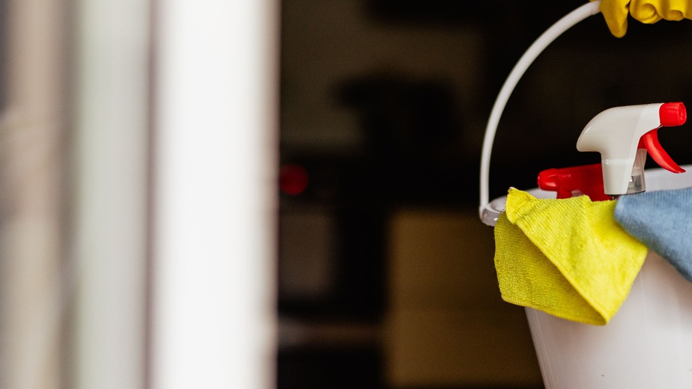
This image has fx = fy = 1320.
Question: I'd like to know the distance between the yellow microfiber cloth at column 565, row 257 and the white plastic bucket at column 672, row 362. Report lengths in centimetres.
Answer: Looks like 13.7 cm.

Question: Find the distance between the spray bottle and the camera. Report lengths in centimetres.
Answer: Depth: 109.6 cm.

